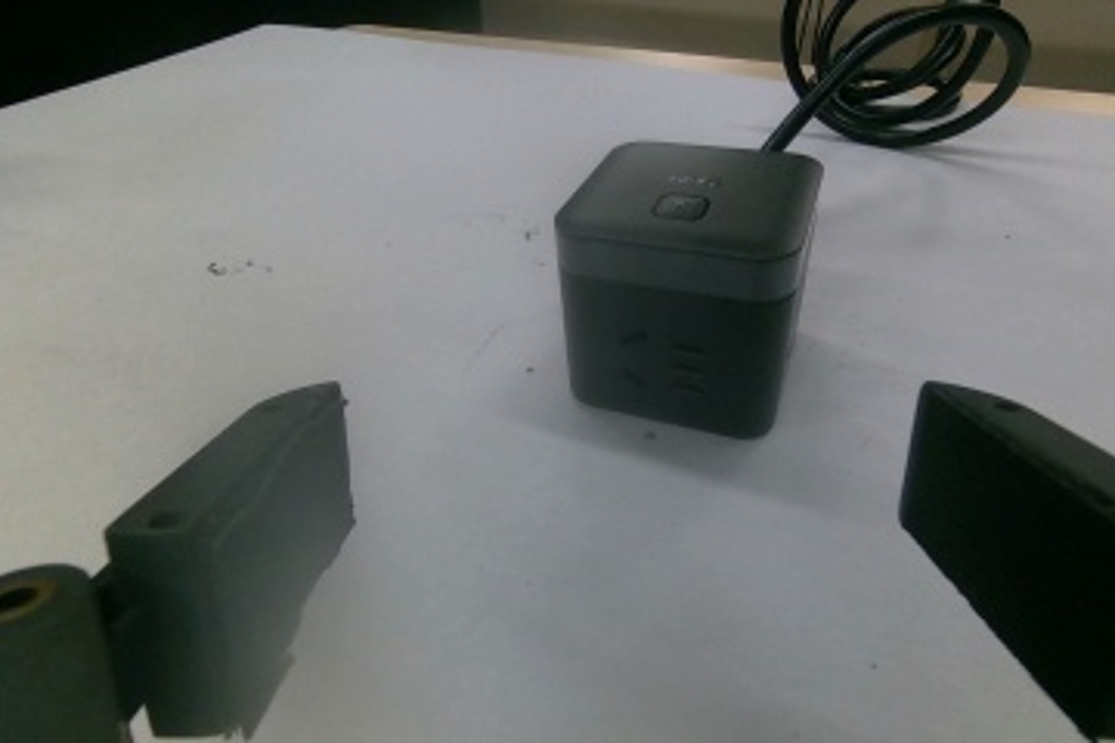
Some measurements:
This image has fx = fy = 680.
I'm curious how wide the adapter is. [metres] Leave out the unit.
=> 0.057
For this image, determine the depth of the adapter. [metres] Leave out the unit.
=> 0.157
